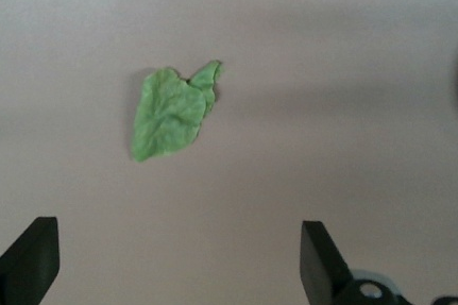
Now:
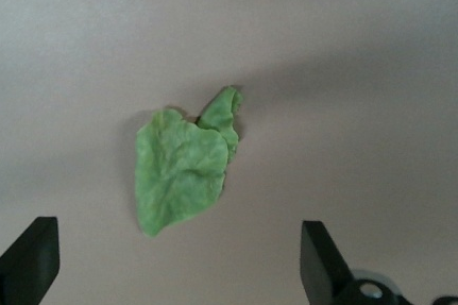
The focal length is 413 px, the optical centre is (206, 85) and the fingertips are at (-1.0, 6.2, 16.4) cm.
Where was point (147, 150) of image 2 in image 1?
[149, 93]
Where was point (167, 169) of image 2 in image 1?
[159, 111]
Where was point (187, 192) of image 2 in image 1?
[170, 133]
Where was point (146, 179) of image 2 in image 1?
[143, 114]
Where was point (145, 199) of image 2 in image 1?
[139, 130]
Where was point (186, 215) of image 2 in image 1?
[166, 151]
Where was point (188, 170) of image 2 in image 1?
[174, 116]
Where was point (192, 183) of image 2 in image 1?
[175, 126]
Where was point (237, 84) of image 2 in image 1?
[220, 60]
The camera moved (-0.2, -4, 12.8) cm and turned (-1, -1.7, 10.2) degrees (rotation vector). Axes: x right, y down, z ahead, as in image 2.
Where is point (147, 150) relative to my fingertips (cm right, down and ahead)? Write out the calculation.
Same point in image 1: (149, 93)
Lens distortion: small
Corrected for the turn = (149, 93) rotated by (1, 1.7, -10.2) degrees = (163, 95)
Disparity in y = 95 − 150 = -55 px
Pixels from centre = 95 − 85 = 10 px
Depth = (focal length × move down − pixels from centre × move ahead) / disparity = (413 × (-4) − 10 × 12.8) / (-55) = (-1652 − 128) / (-55) = -1780 / (-55) = 32.4 cm
Right of the camera = (x − centre x) × depth / focal length = (147 − 206) × 32.4 / 413 = -4.6 cm
Down from the camera = (y − centre y) × depth / focal length = (150 − 85) × 32.4 / 413 = 5.1 cm
From the fingertips = (right, down, depth) − fingertips = (-4.6, 5.1, 32.4) − (-1.0, 6.2, 16.4) = (-3.6, -1.1, 16.0) cm
Between the fingers? no
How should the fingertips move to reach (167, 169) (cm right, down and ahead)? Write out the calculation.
Same point in image 1: (159, 111)
Lens distortion: small
Corrected for the turn = (159, 111) rotated by (1, 1.7, -10.2) degrees = (176, 111)
Disparity in y = 111 − 169 = -58 px
Pixels from centre = 111 − 85 = 26 px
Depth = (focal length × move down − pixels from centre × move ahead) / disparity = (413 × (-4) − 26 × 12.8) / (-58) = (-1652 − 332.8) / (-58) = -1984.8 / (-58) = 34.2 cm
Right of the camera = (x − centre x) × depth / focal length = (167 − 206) × 34.2 / 413 = -3.2 cm
Down from the camera = (y − centre y) × depth / focal length = (169 − 85) × 34.2 / 413 = 7.0 cm
From the fingertips = (right, down, depth) − fingertips = (-3.2, 7.0, 34.2) − (-1.0, 6.2, 16.4) = (-2.2, 0.8, 17.8) cm
Between the fingers? no
